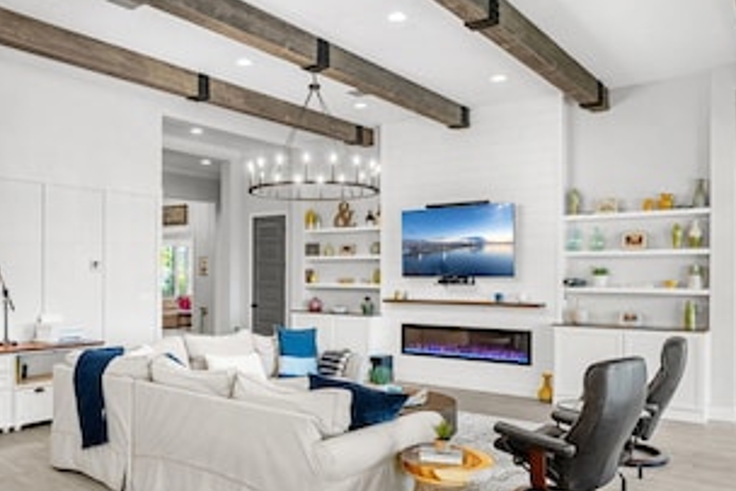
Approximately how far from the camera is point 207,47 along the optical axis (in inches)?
222

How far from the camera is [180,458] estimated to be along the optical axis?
11.8 ft

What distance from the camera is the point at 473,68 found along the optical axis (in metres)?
6.45

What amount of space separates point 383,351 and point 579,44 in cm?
416

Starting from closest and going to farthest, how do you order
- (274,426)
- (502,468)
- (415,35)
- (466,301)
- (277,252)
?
(274,426)
(502,468)
(415,35)
(466,301)
(277,252)

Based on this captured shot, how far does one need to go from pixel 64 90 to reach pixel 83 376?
3.32 metres

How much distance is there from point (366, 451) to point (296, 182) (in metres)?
2.78

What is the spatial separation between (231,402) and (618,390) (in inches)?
76.4

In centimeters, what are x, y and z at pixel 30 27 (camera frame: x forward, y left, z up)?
(490, 249, 159)

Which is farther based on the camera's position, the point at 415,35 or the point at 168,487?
the point at 415,35

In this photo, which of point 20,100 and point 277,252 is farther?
point 277,252

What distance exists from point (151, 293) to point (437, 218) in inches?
134

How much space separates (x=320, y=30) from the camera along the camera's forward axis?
536 centimetres

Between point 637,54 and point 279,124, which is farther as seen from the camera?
point 279,124

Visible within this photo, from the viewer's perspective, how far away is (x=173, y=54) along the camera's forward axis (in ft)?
19.0

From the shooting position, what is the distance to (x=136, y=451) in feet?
12.6

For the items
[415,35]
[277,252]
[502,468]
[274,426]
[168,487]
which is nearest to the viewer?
[274,426]

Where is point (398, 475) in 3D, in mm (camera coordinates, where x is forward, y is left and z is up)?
(3403, -147, -1194)

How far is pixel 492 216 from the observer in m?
7.65

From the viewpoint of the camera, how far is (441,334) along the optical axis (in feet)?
26.8

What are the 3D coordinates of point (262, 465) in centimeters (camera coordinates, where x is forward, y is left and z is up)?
(317, 52, -108)

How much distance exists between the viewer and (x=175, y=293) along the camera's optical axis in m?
13.5

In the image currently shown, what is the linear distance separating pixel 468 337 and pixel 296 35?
13.7ft
